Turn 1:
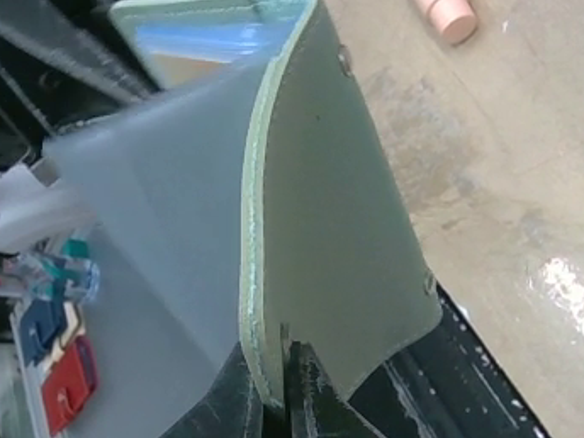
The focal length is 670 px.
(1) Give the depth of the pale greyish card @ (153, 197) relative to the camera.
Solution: 18.1 cm
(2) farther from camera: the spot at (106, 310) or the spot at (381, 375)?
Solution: The spot at (106, 310)
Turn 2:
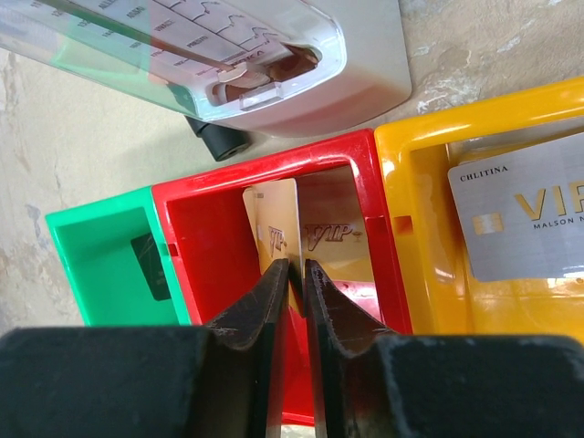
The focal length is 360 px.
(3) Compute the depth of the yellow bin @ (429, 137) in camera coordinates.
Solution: 11.3 cm
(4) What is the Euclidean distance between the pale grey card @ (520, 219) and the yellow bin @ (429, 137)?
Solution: 6.5 cm
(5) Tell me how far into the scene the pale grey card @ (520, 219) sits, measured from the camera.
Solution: 14.6 cm
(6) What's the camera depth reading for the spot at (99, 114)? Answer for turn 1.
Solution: 21.6 cm
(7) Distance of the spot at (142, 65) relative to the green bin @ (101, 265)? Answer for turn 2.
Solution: 18.5 cm
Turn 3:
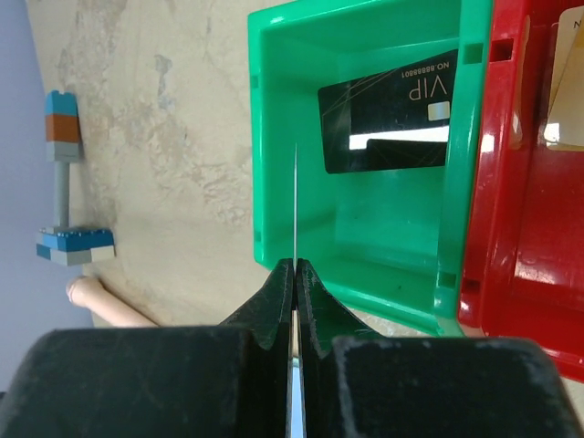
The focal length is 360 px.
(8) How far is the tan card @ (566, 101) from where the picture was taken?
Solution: 14.9 cm
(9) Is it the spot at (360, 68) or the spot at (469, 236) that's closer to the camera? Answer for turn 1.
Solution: The spot at (469, 236)
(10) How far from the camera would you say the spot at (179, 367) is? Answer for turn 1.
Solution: 63.4 cm
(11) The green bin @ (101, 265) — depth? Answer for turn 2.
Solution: 26.4 cm
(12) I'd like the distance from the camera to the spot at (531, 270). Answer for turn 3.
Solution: 19.6 cm
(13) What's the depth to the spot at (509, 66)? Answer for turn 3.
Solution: 12.1 cm
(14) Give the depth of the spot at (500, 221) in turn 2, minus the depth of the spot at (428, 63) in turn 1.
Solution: -33.1 cm
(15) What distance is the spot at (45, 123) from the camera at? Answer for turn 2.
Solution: 35.6 cm
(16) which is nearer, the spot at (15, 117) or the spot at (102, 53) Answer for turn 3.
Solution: The spot at (102, 53)
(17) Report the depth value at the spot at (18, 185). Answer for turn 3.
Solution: 60.8 cm
